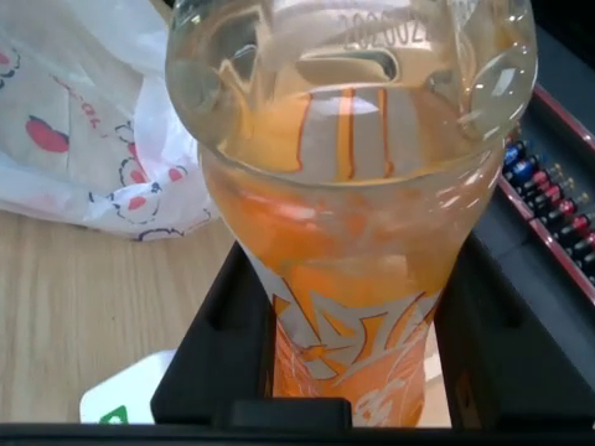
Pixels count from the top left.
- Roughly how far is the surface at 583,53 from the surface at 591,201 in the actual scene? [metres] A rough figure will do. Reply in plain English.
- The surface at 583,53 and the surface at 591,201 sit about 0.8m from each other.
- the depth at the surface at 591,201? [metres] A rough figure will do. Reply in plain English.
- Seen from the camera, the surface at 591,201 lies at a depth of 1.6m.
- Tell which is farther away: the surface at 175,262 or the surface at 211,233. Reply in plain English.
- Comparing the surface at 175,262 with the surface at 211,233, the object at greater depth is the surface at 211,233.
